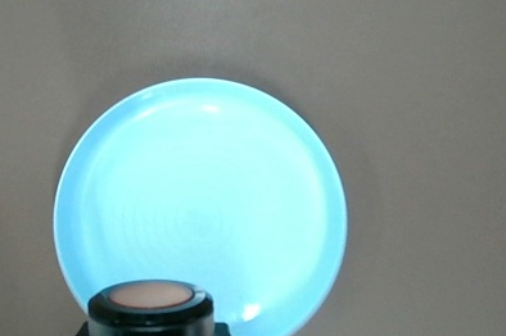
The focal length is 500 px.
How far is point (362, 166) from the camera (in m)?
0.330
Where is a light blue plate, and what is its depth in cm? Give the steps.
Position in the image: (199, 184)
Endpoints: (65, 166), (341, 252)
Apparent size = sqrt((341 - 65)^2 + (252 - 166)^2) = 289 px
True size: about 18.5 cm
Distance = focal length * true size / apparent size = 500 * 18.5 / 289 = 32.0 cm
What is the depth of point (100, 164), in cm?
32.4
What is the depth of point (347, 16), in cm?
31.7
